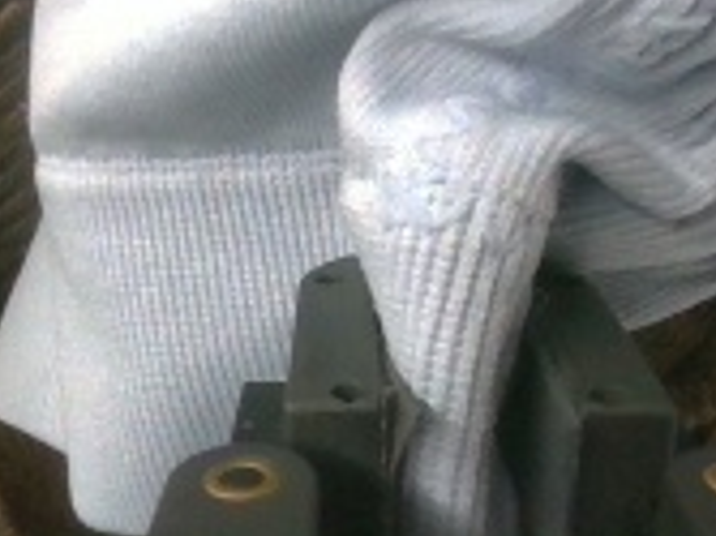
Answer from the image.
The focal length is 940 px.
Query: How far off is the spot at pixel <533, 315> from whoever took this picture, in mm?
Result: 90 millimetres
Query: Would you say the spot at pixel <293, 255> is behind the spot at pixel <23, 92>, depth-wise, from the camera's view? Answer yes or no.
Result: No
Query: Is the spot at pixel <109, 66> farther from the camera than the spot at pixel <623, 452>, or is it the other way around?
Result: The spot at pixel <109, 66>
